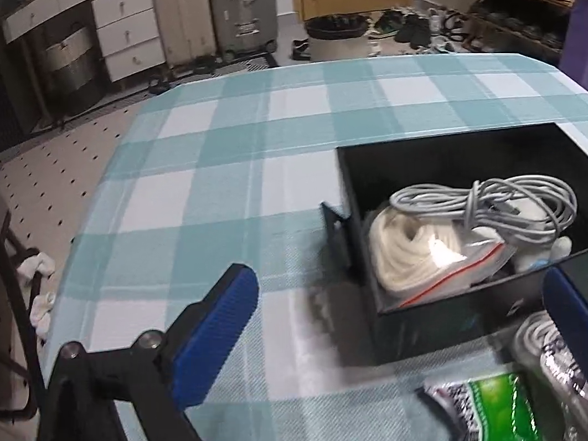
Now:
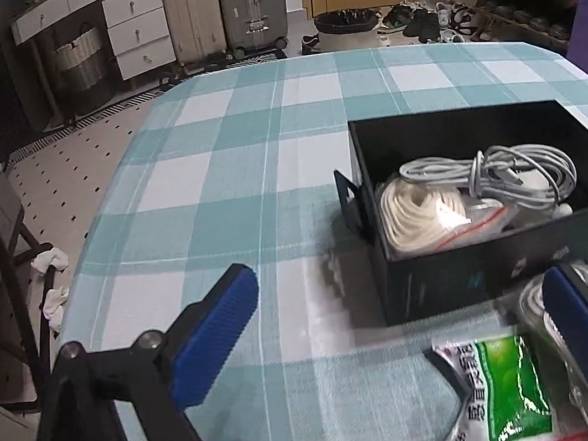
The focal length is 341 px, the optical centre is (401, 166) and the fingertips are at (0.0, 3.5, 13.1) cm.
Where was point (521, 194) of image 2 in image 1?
[518, 226]
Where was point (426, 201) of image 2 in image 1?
[419, 235]
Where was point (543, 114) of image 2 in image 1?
[541, 136]
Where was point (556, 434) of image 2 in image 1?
out of view
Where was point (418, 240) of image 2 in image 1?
[410, 279]
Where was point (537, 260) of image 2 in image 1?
[534, 299]
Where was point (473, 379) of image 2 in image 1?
[466, 422]
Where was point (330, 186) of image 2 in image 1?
[317, 213]
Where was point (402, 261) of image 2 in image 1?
[393, 299]
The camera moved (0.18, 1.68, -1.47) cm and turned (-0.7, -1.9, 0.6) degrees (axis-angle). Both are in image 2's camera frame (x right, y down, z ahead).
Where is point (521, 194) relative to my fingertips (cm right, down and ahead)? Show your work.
Match in image 1: (518, 226)
Lens distortion: too large to triangulate
Depth ≈ 22.4 cm
Right of the camera ≈ 8.2 cm
Down from the camera ≈ 1.9 cm
From the fingertips = (right, down, depth) - fingertips = (8.2, 1.9, 22.4) - (0.0, 3.5, 13.1) = (8.2, -1.6, 9.3) cm
Is that point where the fingertips would close? no
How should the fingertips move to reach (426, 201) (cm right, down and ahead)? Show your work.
Match in image 1: (419, 235)
Lens distortion: small
Corrected for the turn = (419, 235) rotated by (0.7, 1.9, -0.6) degrees = (431, 231)
Shift in y = 231 - 201 = 30 px
Pixels from centre = 231 - 166 = 65 px
Depth = (focal length · move down - pixels from centre · move ahead) / shift = (341 · 1.68 - 65 · (-1.47)) / 30 = (572.88 - (-95.55)) / 30 = 668.43 / 30 = 22.3 cm
Right of the camera = (x - centre x) · depth / focal length = (426 - 401) · 22.3 / 341 = 1.6 cm
Down from the camera = (y - centre y) · depth / focal length = (201 - 166) · 22.3 / 341 = 2.3 cm
From the fingertips = (right, down, depth) - fingertips = (1.6, 2.3, 22.3) - (0.0, 3.5, 13.1) = (1.6, -1.2, 9.2) cm
Is that point where the fingertips would close? no
